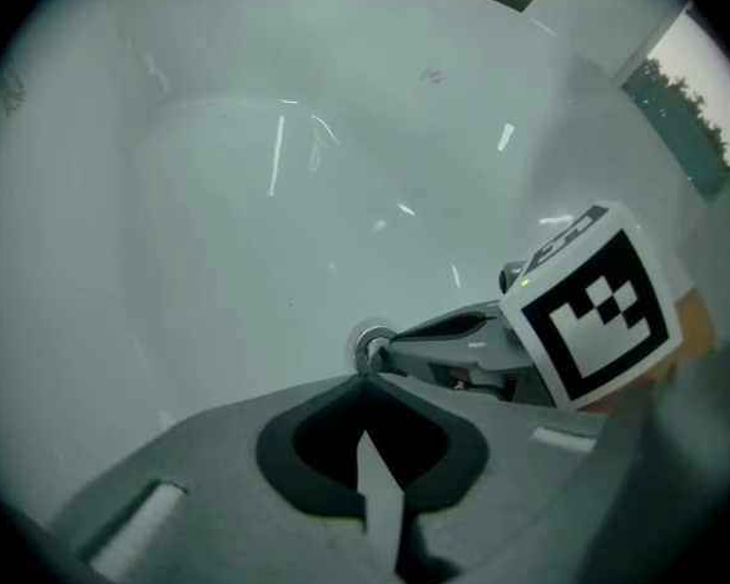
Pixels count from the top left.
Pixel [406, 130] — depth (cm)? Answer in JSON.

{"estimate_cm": 28.5}

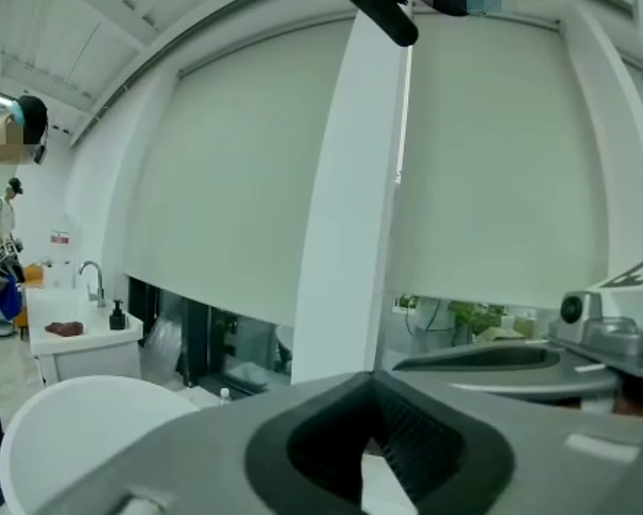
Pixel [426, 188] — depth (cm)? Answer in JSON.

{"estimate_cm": 64.8}

